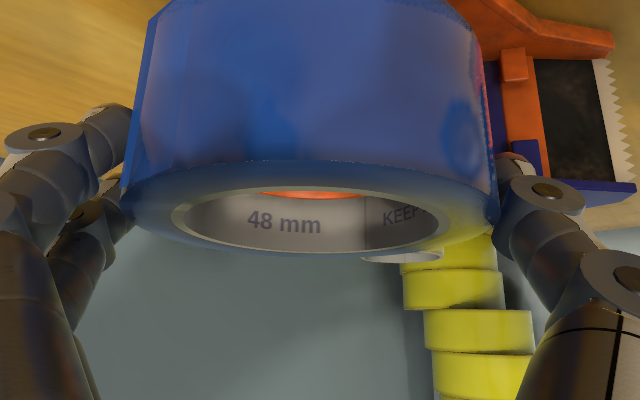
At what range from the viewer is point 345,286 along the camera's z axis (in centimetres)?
52.5

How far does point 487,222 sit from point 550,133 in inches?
2.48

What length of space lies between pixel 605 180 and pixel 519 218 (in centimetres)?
6.7

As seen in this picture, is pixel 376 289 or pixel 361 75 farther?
pixel 376 289

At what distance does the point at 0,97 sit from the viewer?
0.700ft

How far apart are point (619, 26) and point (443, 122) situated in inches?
4.79

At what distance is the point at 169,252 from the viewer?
373 millimetres

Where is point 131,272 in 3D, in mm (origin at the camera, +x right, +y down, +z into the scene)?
(-162, 62, 347)

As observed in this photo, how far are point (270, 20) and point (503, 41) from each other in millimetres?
107

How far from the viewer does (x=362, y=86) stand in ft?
0.262

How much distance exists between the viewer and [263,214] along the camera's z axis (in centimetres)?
16.0

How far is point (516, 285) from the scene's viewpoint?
559 millimetres

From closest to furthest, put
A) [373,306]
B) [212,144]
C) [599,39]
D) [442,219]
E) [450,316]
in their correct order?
1. [212,144]
2. [442,219]
3. [599,39]
4. [450,316]
5. [373,306]

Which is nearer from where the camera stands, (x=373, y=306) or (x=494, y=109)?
(x=494, y=109)

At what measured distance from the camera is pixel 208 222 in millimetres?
139

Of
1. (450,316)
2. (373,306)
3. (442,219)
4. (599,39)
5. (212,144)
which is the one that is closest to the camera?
(212,144)

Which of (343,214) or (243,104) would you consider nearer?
(243,104)

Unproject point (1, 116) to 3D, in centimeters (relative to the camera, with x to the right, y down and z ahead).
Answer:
(-18.4, -4.8, 23.4)

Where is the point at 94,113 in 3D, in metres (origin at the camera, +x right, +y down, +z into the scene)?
(-0.061, -0.023, 0.110)

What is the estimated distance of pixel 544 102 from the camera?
0.508 ft

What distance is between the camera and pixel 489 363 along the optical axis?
1.448 ft

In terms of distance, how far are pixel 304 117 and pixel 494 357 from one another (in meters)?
0.454

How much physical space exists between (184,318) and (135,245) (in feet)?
0.263
